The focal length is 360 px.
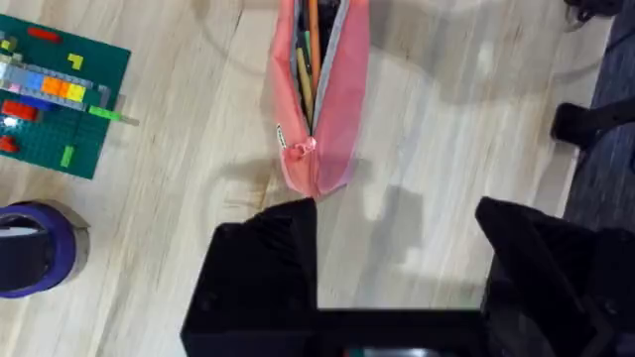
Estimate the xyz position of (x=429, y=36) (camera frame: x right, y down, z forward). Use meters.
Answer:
(0.142, -0.180, 0.447)

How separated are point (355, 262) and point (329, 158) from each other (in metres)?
0.142

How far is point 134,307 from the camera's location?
42.5 cm

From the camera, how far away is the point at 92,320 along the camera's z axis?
423 mm

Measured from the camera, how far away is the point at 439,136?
0.443 m

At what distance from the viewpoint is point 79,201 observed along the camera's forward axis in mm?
427

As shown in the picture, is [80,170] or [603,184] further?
[603,184]

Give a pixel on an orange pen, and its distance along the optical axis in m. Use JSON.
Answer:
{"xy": [313, 31], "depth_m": 0.382}

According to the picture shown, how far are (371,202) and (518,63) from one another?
252mm

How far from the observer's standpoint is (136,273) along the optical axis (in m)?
0.426

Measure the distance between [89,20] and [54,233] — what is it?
0.255m

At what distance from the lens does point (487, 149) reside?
0.444 metres

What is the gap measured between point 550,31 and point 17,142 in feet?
2.160

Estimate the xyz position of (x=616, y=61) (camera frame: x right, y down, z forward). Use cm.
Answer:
(93.9, -37.4, 112.4)

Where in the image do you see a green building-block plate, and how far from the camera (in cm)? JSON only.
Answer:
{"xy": [97, 67], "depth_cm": 42.9}

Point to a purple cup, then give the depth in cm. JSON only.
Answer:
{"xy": [35, 249], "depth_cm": 34.5}

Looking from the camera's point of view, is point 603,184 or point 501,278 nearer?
point 501,278

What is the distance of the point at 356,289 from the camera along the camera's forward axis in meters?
0.434

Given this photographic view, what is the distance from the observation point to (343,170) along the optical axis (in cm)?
40.3
